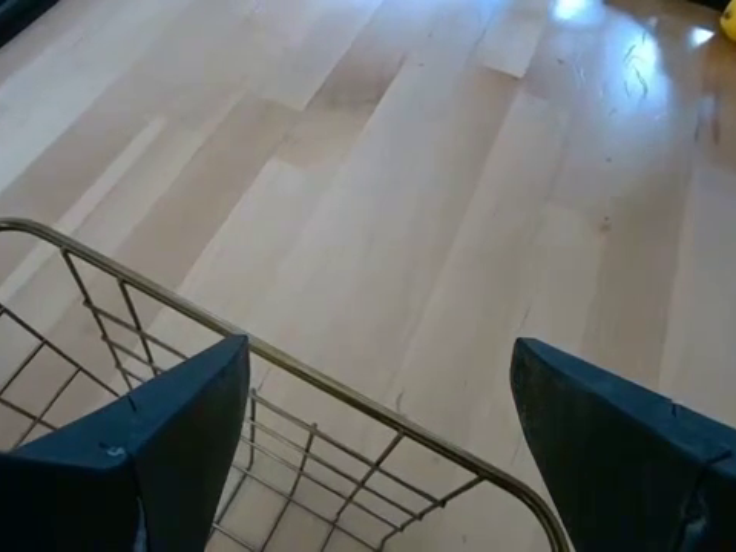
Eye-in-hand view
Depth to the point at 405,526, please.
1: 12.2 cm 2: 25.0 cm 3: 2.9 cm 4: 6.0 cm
2
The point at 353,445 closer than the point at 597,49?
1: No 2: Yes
2
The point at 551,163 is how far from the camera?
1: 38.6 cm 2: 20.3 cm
1
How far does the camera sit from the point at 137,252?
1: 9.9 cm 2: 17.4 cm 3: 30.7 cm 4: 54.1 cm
3
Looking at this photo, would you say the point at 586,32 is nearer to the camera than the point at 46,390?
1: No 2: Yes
1
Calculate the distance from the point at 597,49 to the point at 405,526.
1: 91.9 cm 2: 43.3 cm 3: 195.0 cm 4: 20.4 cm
2
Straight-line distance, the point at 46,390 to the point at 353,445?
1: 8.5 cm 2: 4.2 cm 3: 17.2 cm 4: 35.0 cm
3
